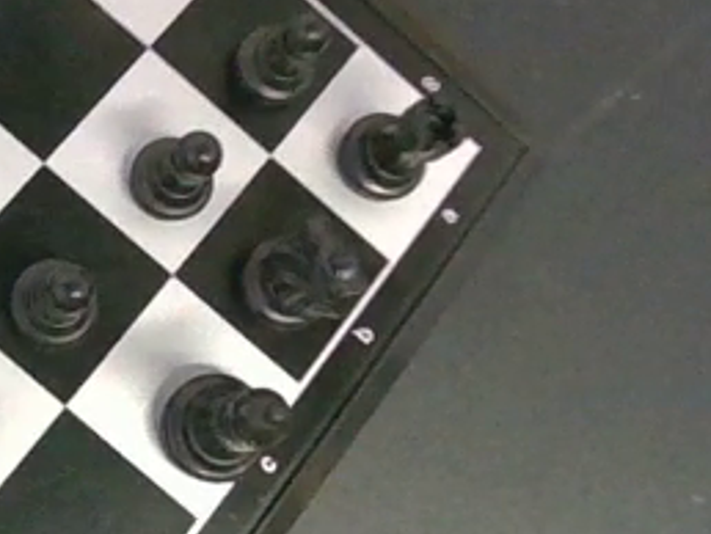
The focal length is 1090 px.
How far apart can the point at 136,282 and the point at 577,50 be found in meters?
0.127

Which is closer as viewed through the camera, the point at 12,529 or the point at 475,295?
the point at 12,529

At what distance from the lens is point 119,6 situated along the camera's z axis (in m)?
0.203

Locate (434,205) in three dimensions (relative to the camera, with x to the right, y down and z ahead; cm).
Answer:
(1.5, -1.2, 22.4)

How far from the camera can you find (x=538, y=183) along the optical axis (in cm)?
25.5

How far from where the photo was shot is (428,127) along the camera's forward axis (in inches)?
7.79

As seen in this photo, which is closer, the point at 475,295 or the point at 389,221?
the point at 389,221

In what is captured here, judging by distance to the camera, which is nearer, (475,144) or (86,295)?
(86,295)

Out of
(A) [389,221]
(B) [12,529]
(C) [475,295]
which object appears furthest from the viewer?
(C) [475,295]

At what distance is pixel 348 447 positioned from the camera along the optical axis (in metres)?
0.208

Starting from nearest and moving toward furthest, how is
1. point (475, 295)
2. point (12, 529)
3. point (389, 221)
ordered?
point (12, 529) → point (389, 221) → point (475, 295)

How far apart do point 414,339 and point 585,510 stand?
60mm

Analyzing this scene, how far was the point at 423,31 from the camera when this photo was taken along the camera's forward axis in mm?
230

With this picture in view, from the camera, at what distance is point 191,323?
0.650 ft

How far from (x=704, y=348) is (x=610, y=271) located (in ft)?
0.095

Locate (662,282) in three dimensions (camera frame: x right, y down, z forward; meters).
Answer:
(0.069, 0.003, 0.264)

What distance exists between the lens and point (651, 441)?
255mm

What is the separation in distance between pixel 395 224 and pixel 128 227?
54 mm

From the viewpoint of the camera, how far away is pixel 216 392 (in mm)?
186

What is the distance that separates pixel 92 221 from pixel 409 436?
0.268ft

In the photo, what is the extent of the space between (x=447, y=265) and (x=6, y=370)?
0.090m

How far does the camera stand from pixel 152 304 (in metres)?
0.196

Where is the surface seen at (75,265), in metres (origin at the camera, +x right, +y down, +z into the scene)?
(-0.049, 0.000, 0.186)
